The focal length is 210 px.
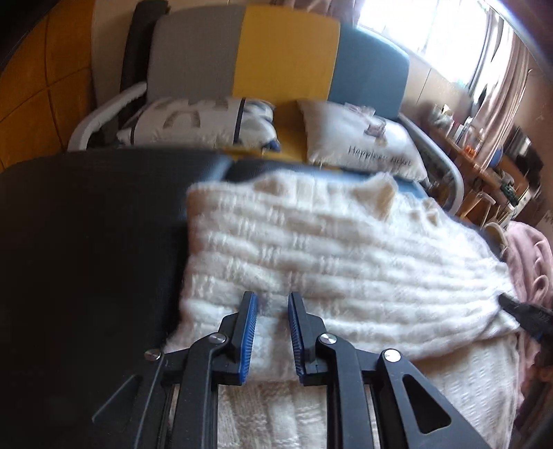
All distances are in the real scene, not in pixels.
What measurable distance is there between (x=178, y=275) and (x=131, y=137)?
23.16 inches

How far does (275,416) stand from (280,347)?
43 mm

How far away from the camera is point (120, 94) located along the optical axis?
48.4 cm

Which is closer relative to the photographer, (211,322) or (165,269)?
(211,322)

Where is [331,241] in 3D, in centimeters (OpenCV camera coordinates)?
(4.2, 0.0, 14.9)

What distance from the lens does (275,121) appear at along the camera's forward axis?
0.770 metres

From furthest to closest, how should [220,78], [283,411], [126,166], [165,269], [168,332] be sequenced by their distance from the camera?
1. [220,78]
2. [126,166]
3. [165,269]
4. [168,332]
5. [283,411]

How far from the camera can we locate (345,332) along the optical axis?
0.369 feet

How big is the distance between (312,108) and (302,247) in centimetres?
71.4

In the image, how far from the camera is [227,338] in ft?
0.256

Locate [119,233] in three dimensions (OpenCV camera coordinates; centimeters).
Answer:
(-14.0, -0.6, 15.8)

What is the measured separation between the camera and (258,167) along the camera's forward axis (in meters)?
0.255

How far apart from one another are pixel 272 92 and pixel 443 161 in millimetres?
703

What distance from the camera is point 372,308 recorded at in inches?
4.84

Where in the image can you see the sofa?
[287, 52]

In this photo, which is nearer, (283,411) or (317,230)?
(283,411)

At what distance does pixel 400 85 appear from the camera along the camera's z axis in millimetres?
637

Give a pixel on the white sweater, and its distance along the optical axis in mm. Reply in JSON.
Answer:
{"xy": [311, 242], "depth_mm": 147}

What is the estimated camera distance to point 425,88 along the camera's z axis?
0.802 meters
